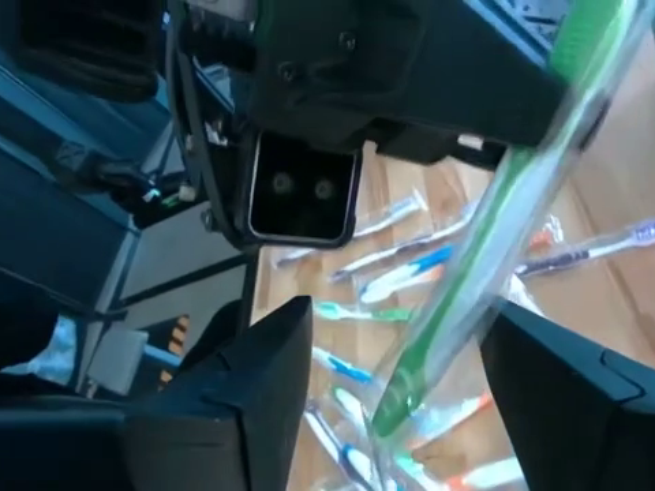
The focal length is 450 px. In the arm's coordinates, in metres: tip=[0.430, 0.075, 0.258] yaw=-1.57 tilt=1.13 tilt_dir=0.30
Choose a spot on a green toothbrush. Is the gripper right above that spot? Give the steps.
Green toothbrush: at (475, 295)
Where the gripper would land: below the image
Gap right in the image ~ 0.020 m
Gap up in the image ~ -0.004 m
Image right, in the arm's axes = (cos(yaw), sin(yaw)) = (cos(-1.57), sin(-1.57)) = (0.001, -1.000)
Image up, in the arm's axes = (-sin(yaw), cos(yaw)) = (1.000, 0.001)
Move = gap right * image right + gap up * image up = 0.020 * (0.001, -1.000) + (-0.004) * (1.000, 0.001) = (-0.004, -0.020) m
Target = tip + move = (0.430, 0.075) + (-0.004, -0.020) = (0.426, 0.055) m
Length of the move = sqrt((-0.004)**2 + (-0.020)**2) = 0.02040 m
Lined up (within 0.02 m)? 0.02040 >= 0.02, so no
